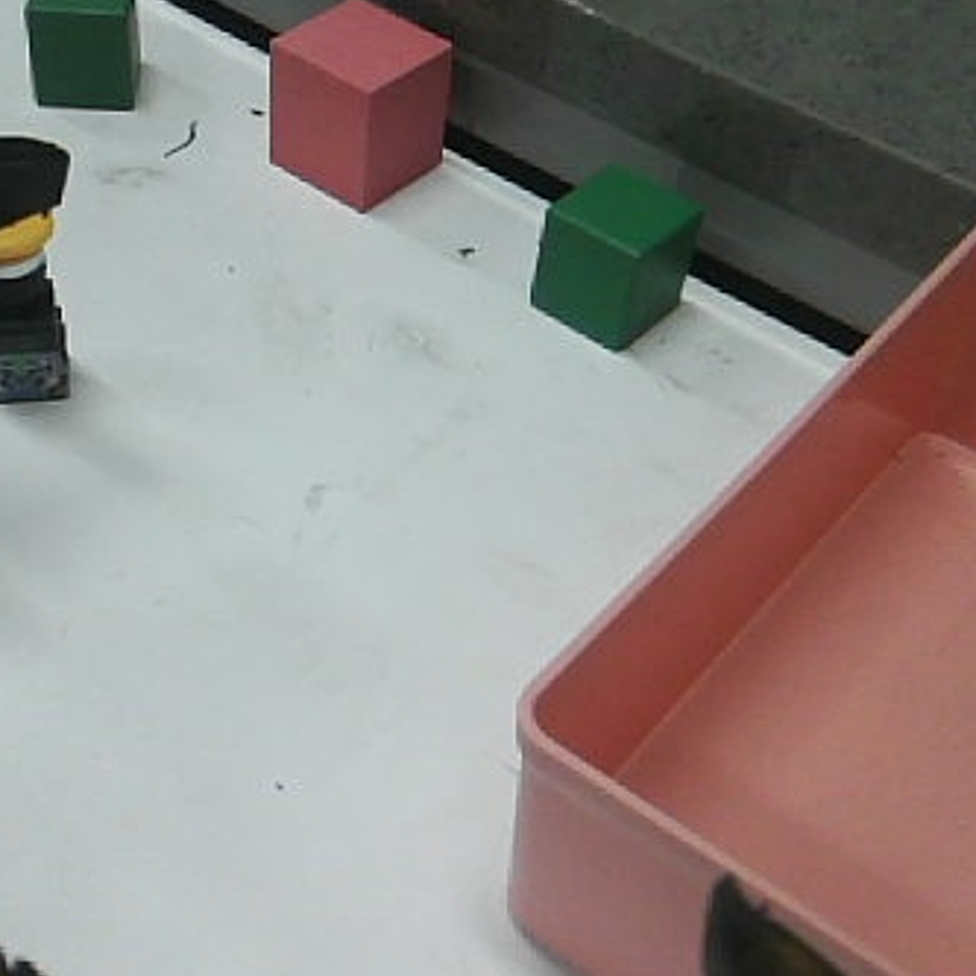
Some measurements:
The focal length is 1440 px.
Distance (the pink bin near (945, 687), the green cube near (619, 238)) (metres): 0.22
further back: the pink bin or the pink cube near (359, 77): pink cube
the green cube near (619, 238) camera distance (metres): 0.59
